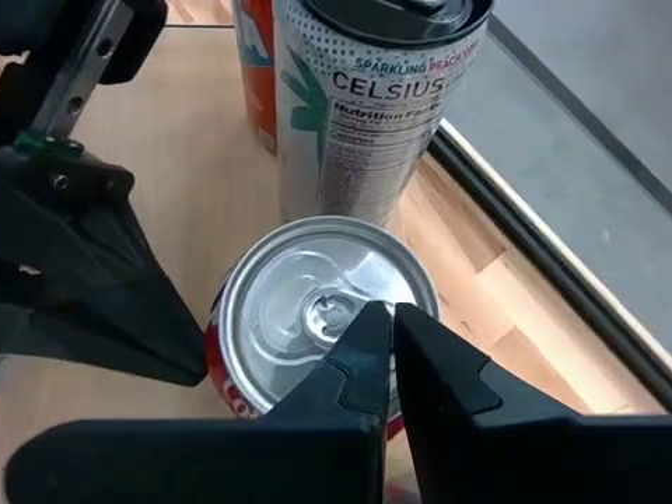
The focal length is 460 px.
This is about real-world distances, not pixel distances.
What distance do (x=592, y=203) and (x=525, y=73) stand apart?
1.780 ft

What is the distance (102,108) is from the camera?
0.264m

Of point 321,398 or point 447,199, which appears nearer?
point 321,398

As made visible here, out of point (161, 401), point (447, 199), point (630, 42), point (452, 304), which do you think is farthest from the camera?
point (630, 42)

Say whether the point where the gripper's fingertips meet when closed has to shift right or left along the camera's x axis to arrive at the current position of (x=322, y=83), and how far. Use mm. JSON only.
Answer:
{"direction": "left", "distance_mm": 19}

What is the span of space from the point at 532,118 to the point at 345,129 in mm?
1625

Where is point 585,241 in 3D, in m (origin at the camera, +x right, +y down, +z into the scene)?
(0.787, -0.033, 1.384)

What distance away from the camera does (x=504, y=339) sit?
0.386m

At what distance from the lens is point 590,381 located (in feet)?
1.241

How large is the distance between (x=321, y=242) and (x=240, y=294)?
0.024 metres

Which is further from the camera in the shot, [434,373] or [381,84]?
[381,84]

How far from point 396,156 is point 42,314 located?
115 mm

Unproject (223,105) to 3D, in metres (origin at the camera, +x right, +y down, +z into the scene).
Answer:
(-0.067, -0.087, 0.272)

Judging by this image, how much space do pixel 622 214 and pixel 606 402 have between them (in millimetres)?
1298

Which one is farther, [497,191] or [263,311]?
[497,191]

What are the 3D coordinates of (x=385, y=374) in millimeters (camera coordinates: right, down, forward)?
(8, 19, 71)

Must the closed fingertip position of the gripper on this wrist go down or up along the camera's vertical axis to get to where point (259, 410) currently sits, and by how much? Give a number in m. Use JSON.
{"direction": "down", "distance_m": 0.018}

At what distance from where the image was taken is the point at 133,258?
15.4 centimetres

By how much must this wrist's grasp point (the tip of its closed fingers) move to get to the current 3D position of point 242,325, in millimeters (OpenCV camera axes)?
(-38, 0, 2)

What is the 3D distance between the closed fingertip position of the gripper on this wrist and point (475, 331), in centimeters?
30.2

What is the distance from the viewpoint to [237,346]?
10.8 centimetres

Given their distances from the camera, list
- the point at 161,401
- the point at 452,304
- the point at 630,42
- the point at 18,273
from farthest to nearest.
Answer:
the point at 630,42 → the point at 452,304 → the point at 161,401 → the point at 18,273

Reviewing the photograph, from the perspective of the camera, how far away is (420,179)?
0.435 m

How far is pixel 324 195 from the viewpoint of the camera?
0.552ft

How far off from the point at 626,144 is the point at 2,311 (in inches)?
72.05

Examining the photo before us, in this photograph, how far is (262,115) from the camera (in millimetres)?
228

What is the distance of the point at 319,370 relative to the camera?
0.071 meters
